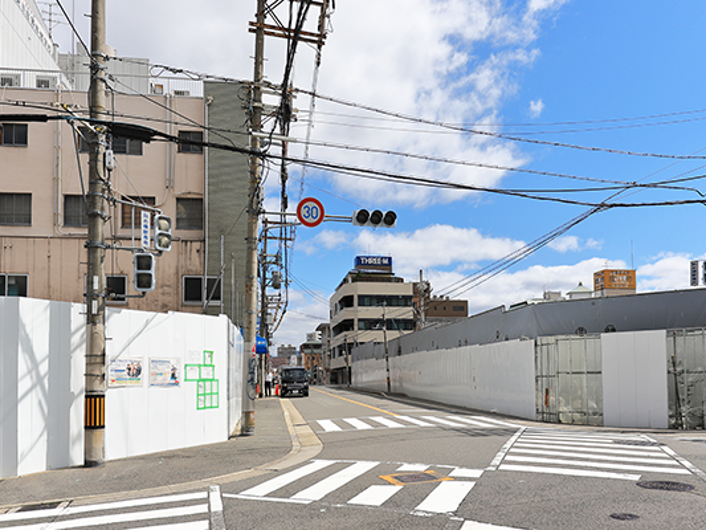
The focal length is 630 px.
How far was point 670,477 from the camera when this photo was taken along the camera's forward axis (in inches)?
415

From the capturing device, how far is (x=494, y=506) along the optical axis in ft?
27.5

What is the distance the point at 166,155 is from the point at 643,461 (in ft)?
83.6

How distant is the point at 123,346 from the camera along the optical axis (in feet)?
44.3

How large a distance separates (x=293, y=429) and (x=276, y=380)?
56.7 m

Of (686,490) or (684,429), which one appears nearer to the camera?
(686,490)

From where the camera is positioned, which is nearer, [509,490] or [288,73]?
[509,490]

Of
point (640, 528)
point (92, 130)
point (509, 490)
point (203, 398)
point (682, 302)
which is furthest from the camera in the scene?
point (682, 302)

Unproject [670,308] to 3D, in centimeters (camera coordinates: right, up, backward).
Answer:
(1233, -167, -2450)

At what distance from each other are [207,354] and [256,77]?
8369 millimetres

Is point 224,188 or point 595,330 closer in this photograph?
point 595,330

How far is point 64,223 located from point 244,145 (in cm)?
948

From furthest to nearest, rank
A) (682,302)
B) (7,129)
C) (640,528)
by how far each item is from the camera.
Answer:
(7,129) > (682,302) > (640,528)

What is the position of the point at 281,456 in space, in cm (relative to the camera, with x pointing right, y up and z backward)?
(-159, -424, -1384)

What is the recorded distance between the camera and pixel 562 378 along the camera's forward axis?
76.8 feet

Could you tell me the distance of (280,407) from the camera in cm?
3201

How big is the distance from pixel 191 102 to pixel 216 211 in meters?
5.60

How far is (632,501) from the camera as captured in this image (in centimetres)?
866

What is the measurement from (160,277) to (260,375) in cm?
1515

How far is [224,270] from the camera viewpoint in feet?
103

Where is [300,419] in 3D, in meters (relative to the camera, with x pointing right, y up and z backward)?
(-2.12, -6.15, -24.92)

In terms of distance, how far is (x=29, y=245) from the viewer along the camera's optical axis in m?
28.4

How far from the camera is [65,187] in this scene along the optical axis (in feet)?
98.2
